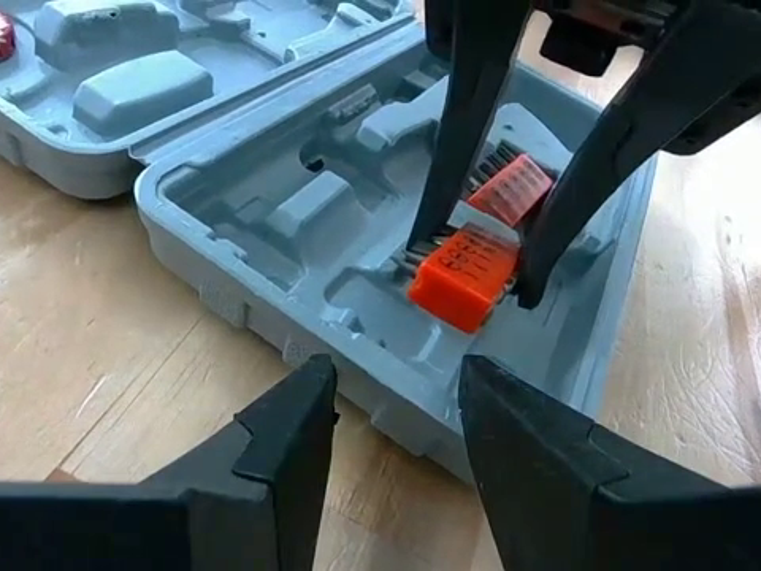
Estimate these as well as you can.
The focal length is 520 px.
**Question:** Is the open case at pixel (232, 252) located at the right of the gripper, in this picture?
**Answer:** No

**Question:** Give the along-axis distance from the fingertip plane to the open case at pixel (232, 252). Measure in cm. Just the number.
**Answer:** 2.4

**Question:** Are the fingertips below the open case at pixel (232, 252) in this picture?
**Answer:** Yes

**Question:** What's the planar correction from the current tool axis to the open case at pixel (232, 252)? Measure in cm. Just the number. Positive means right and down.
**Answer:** (-3.8, -2.1)

